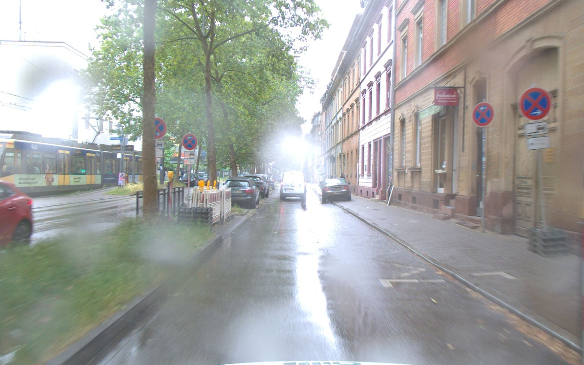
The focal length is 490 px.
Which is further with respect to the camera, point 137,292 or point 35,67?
point 35,67

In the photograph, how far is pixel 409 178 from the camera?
839 inches

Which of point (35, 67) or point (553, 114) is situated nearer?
point (553, 114)

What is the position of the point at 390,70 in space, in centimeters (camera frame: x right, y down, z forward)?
(495, -551, 2592)

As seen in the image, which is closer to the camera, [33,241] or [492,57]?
[33,241]

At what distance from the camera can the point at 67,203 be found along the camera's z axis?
73.9 ft

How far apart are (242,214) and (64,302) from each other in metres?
14.3

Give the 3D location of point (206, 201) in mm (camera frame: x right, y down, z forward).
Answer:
(-2680, 627, 14578)

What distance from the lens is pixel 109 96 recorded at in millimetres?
37596

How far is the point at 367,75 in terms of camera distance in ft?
110

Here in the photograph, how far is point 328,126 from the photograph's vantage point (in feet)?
220

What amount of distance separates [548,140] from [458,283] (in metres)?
3.45

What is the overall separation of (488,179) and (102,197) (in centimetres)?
2241

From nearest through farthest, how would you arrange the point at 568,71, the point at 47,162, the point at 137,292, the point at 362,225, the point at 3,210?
the point at 137,292 < the point at 3,210 < the point at 568,71 < the point at 362,225 < the point at 47,162

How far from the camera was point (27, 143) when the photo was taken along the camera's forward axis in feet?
87.9

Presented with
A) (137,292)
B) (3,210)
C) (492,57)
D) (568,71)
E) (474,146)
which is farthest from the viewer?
(474,146)

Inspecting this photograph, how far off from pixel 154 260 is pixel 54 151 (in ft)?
84.9

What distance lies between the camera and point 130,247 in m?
7.63

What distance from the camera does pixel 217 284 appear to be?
718cm

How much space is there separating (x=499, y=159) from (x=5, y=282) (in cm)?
1060

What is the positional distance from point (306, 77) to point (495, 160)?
28.5 m

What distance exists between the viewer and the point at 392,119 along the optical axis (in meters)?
24.6

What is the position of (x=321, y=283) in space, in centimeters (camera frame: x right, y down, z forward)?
(36, 145, 717)
